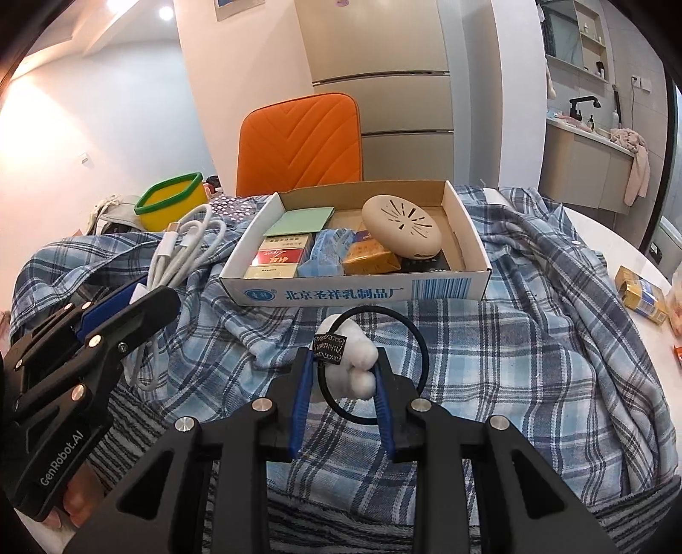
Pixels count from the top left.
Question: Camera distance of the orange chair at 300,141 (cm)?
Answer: 47.8 cm

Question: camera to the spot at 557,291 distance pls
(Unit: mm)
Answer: 191 mm

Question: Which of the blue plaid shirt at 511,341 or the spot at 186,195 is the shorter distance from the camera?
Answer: the blue plaid shirt at 511,341

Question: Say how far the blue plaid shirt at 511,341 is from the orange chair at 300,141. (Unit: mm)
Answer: 511 mm

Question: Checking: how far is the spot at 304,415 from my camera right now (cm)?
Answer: 8.5 cm

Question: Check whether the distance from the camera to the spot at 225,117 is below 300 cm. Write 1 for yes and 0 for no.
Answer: 1

